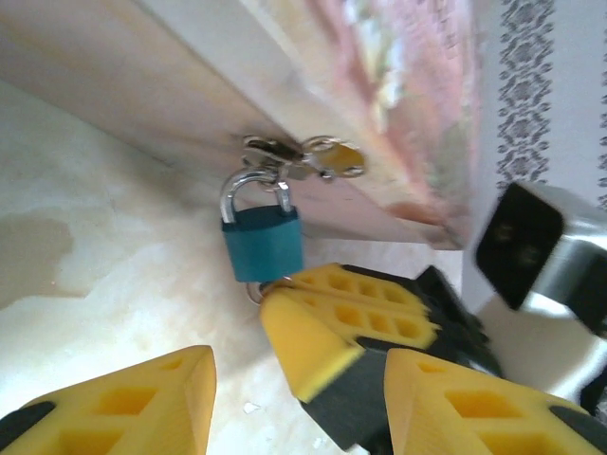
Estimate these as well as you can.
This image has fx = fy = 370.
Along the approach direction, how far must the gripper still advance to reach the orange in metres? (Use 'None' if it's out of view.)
None
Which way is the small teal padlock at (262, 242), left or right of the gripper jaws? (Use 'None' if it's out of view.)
Left.
